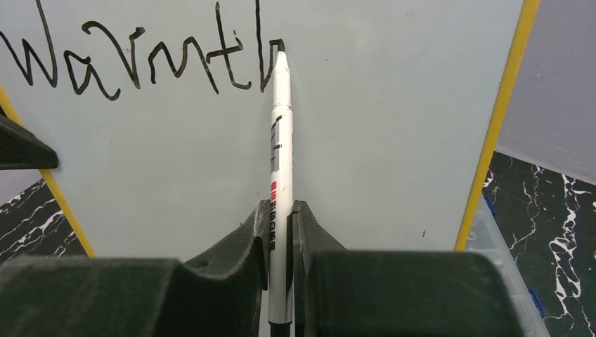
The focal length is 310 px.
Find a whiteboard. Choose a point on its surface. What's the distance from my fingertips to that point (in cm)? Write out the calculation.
Where the fingertips would meet: pixel (282, 207), depth ≈ 14.9 cm
Whiteboard: pixel (158, 135), depth ≈ 17.8 cm
Forward = object depth - fingertip depth = 17.8 - 14.9 = 2.9 cm
Right of the fingertips ≈ -7.4 cm
Down from the fingertips ≈ -3.9 cm
Distance = sqrt(forward^2 + right^2 + down^2) = sqrt(2.9^2 + (-7.4)^2 + (-3.9)^2) = 8.9 cm
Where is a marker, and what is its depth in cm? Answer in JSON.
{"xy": [282, 124], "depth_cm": 13.7}
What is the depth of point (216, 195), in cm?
19.8
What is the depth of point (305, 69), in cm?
15.2
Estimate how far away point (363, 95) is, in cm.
15.7
